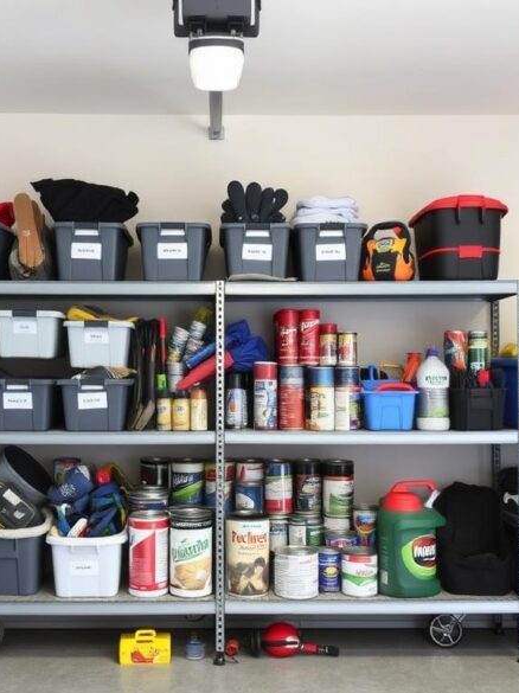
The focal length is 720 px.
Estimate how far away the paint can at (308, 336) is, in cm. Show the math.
Edge pixels: (309, 308), (309, 365)
Actual span ~ 29.2 cm
Apparent span = 365 - 308 = 57 px
Distance = focal length * actual span / apparent span = 720 * 29.2 / 57 = 368.8 cm
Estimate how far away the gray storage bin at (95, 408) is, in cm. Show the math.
Edge pixels: (58, 383), (134, 383)
Actual span ~ 37.0 cm
Apparent span = 134 - 58 = 76 px
Distance = focal length * actual span / apparent span = 720 * 37.0 / 76 = 350.5 cm
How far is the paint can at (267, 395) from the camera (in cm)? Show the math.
Edge pixels: (265, 360), (265, 430)
Actual span ~ 34.8 cm
Apparent span = 430 - 360 = 70 px
Distance = focal length * actual span / apparent span = 720 * 34.8 / 70 = 357.9 cm
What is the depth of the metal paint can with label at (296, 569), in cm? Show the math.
Edge pixels: (295, 545), (295, 599)
Actual span ~ 26.2 cm
Apparent span = 599 - 545 = 54 px
Distance = focal length * actual span / apparent span = 720 * 26.2 / 54 = 349.3 cm
